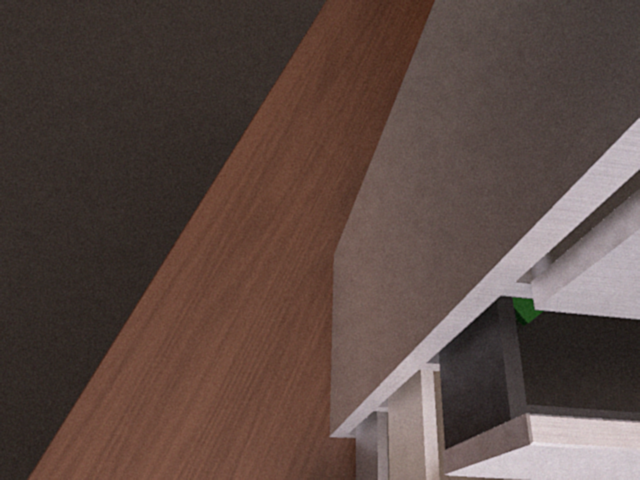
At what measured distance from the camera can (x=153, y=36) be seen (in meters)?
1.795

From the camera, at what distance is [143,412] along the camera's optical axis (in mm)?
545

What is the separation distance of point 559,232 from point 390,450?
276 mm

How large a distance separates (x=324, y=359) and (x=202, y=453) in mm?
145

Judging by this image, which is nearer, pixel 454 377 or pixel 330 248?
pixel 454 377

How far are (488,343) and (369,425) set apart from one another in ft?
0.816

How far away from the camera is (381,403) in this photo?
17.72 inches

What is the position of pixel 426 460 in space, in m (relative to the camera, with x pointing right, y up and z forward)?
(0.064, -0.132, 0.354)

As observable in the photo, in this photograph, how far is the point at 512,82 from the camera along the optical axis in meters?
0.231

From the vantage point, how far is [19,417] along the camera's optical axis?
1.245 metres

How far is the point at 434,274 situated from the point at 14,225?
1396 millimetres

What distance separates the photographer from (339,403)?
0.528 m

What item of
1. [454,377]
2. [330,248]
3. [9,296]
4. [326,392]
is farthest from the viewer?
[9,296]

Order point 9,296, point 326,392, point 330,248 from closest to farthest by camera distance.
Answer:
point 326,392 → point 330,248 → point 9,296

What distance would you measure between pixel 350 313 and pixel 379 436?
0.347 ft

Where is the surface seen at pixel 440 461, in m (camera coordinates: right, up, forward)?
(0.088, -0.162, 0.434)

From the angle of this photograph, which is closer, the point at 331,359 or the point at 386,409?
the point at 386,409

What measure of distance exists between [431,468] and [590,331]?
0.130 m

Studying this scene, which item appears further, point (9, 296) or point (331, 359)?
point (9, 296)

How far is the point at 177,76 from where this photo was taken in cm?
173.7

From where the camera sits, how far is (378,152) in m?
0.471

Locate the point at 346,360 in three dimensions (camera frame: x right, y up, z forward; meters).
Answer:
(0.023, -0.105, 0.516)

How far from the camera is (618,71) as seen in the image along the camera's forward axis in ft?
0.534
